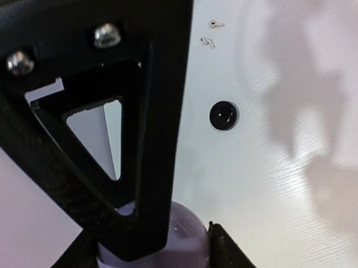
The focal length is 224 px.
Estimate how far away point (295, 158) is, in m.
0.271
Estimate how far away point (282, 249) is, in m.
0.254
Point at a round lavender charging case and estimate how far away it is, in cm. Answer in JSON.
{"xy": [167, 249], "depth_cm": 7.3}
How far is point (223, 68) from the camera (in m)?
0.382
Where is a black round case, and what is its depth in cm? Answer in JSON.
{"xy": [223, 116], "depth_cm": 35.4}
